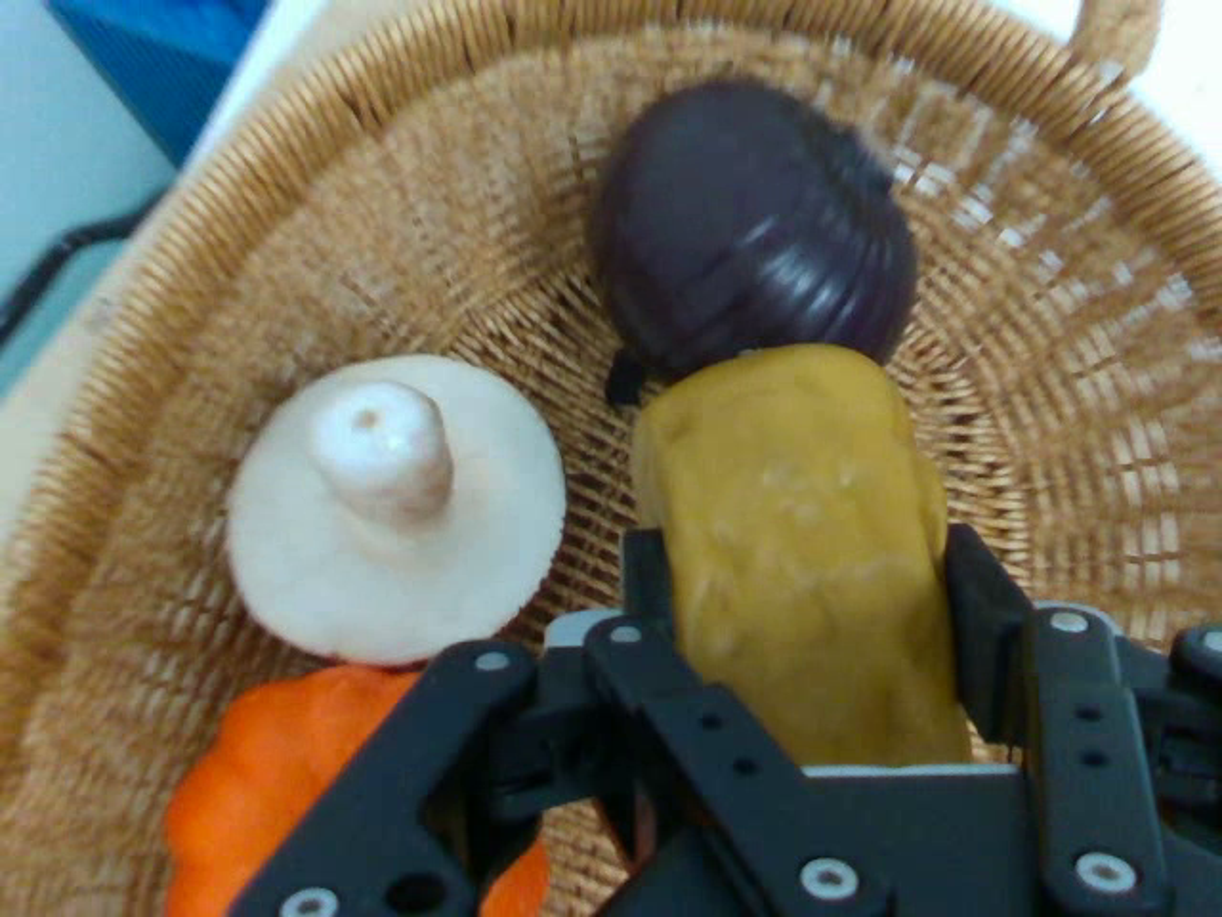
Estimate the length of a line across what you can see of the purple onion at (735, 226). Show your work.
Physical size ≈ 7.0 cm
Edges: (590, 239), (902, 213)
Size in the image = sqrt((902 - 590)^2 + (239 - 213)^2) = 313 px
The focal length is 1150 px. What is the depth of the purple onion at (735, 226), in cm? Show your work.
Depth = focal length * physical size / size in the image = 1150 * 7.0 / 313 = 25.7 cm
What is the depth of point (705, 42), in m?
0.287
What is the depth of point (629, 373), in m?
0.307
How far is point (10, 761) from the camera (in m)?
0.249
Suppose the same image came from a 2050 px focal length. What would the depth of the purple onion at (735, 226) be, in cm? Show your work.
Depth = focal length * physical size / size in the image = 2050 * 7.0 / 313 = 45.8 cm
